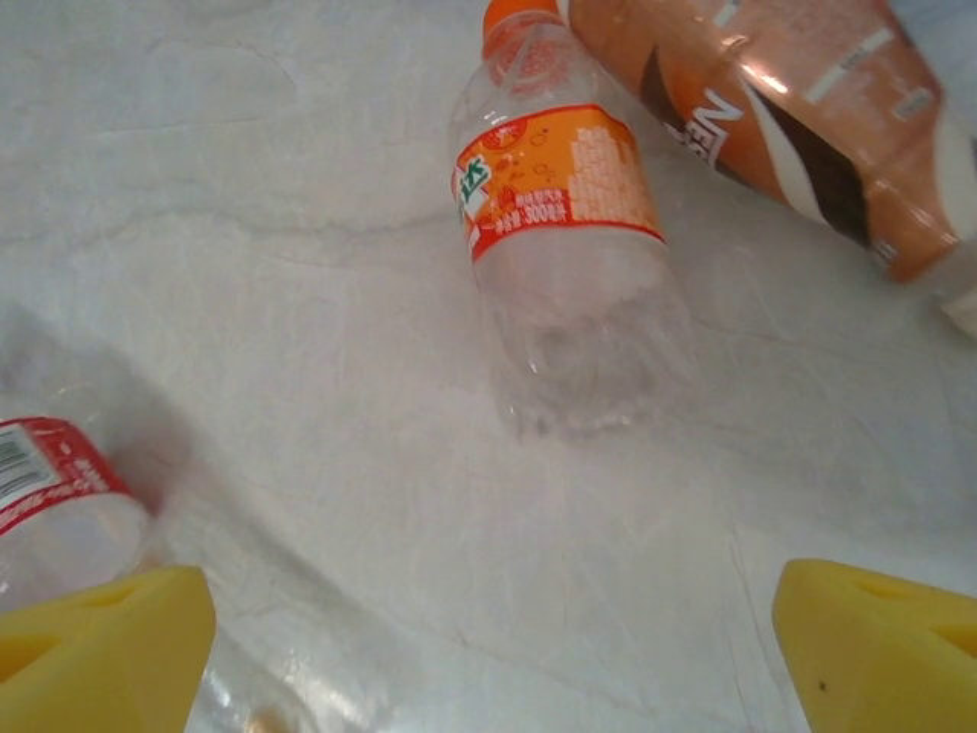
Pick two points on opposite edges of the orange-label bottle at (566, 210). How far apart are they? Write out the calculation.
True size ≈ 5.3 cm
Edge pixels: (466, 233), (649, 192)
Size in pixels = √((649 − 466)² + (233 − 192)²) = 188 px
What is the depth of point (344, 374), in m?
0.229
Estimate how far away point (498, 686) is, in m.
0.189
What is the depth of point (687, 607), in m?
0.178
